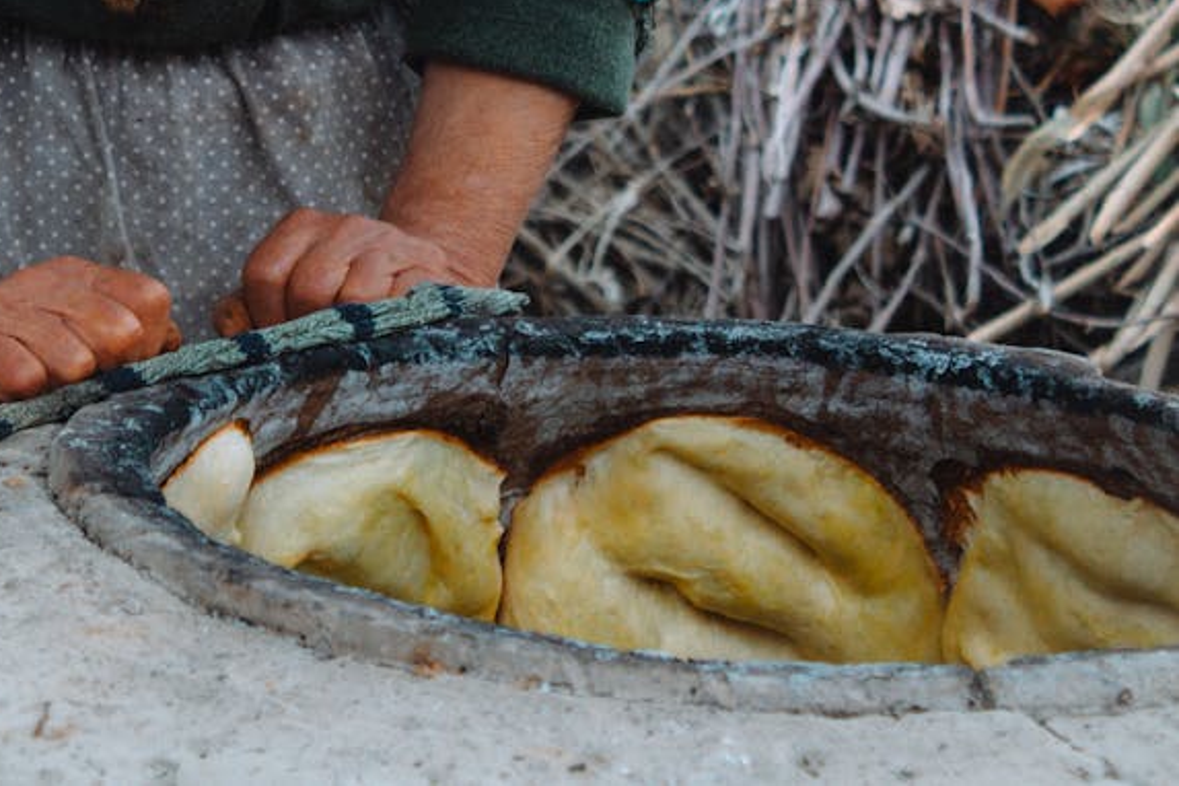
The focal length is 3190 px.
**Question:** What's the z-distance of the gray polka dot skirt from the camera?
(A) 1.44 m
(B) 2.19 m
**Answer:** A

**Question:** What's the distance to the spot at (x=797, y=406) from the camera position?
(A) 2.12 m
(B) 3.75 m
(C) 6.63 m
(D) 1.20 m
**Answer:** D

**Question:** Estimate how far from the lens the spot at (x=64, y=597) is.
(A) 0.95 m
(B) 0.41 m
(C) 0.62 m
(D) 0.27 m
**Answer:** A

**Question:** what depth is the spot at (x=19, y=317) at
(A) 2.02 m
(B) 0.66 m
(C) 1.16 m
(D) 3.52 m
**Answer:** C

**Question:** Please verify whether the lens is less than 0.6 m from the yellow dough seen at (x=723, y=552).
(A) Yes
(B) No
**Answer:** B

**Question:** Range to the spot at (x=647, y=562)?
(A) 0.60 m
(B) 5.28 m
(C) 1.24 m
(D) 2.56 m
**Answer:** C

